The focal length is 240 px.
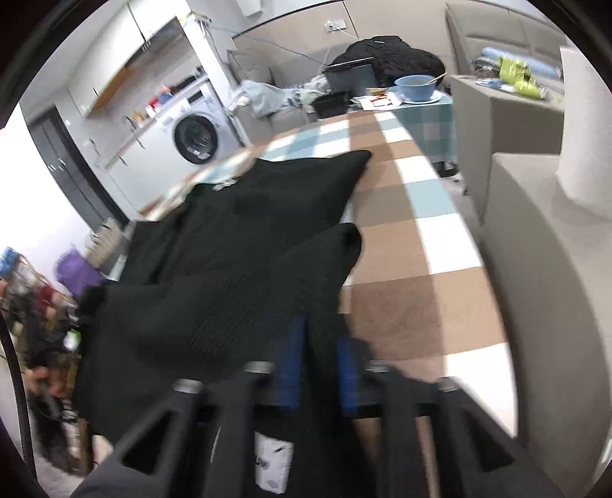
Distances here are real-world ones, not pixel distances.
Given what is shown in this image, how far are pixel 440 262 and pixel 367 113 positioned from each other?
49.6 centimetres

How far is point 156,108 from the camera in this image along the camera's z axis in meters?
1.631

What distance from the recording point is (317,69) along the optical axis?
1.564m

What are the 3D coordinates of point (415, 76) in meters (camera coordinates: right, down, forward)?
(0.461, -0.857, 0.742)

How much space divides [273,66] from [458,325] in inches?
98.03

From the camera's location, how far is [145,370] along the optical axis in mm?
184

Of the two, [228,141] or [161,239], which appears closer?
[161,239]

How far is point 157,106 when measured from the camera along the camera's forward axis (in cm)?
160.9

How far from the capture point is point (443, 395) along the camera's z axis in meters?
0.063

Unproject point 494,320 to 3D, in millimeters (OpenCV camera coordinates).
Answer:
(127, 41, 127)

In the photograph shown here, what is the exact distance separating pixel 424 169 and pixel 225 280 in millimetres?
271

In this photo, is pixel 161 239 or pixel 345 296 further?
pixel 161 239

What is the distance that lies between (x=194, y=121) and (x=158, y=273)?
195.7cm

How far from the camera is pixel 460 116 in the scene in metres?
0.548

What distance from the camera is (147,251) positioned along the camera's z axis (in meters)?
0.368

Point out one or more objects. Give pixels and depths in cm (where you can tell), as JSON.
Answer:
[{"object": "black box", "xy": [354, 79], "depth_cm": 87.1}, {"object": "checked cloth", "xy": [413, 276], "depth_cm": 17.7}, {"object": "grey sofa", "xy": [543, 245]}, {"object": "blue bowl", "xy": [417, 86], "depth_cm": 67.1}]

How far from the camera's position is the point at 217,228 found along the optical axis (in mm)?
316

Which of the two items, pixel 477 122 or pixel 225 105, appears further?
pixel 225 105
